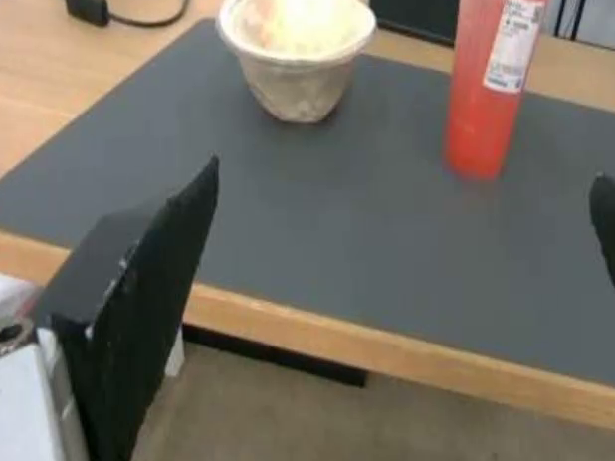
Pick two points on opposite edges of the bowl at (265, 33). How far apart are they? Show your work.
True span ≈ 12.8 cm
Edge pixels: (219, 11), (350, 75)
Apparent span = √((350 − 219)² + (75 − 11)²) = 146 px
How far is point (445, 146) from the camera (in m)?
0.45
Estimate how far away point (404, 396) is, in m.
1.36
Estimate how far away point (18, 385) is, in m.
0.07
